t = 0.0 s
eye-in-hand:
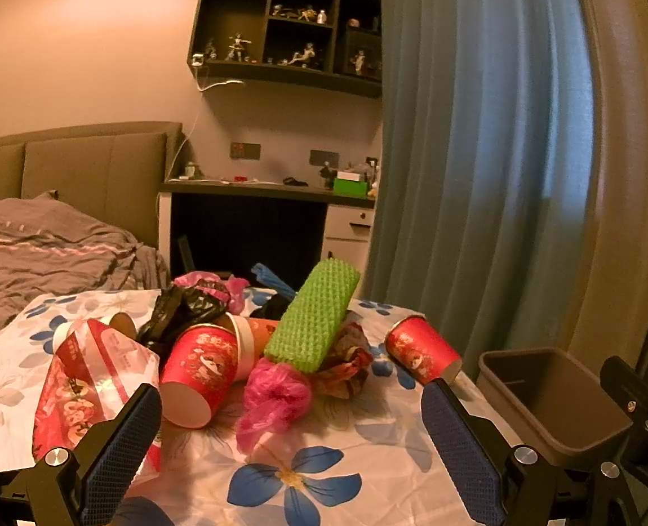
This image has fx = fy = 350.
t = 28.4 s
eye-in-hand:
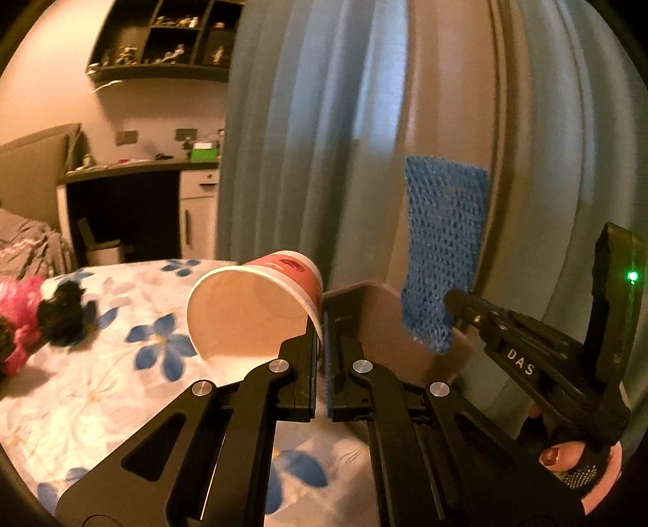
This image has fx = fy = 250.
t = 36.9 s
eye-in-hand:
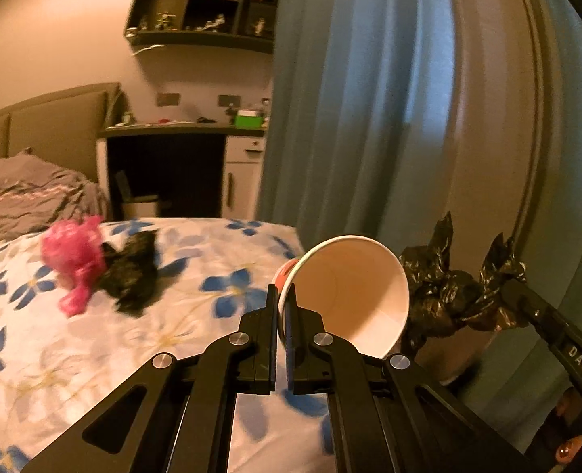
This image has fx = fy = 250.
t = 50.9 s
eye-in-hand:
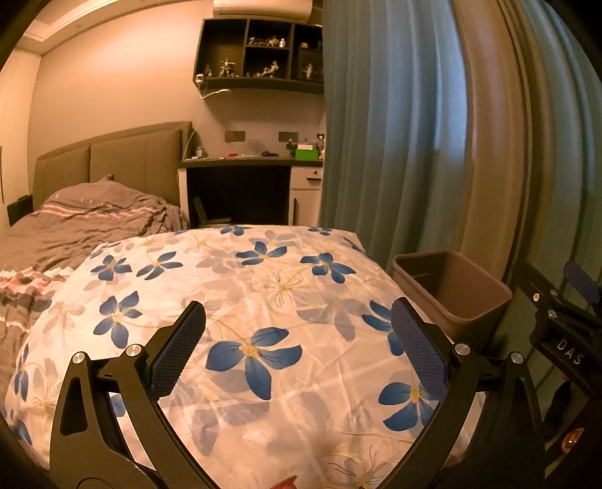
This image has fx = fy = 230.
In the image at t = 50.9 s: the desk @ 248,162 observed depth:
1352 mm
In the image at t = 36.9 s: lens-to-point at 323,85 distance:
761 mm
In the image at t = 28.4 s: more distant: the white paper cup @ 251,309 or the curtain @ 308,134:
the curtain
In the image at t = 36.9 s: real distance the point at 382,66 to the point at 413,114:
159 mm
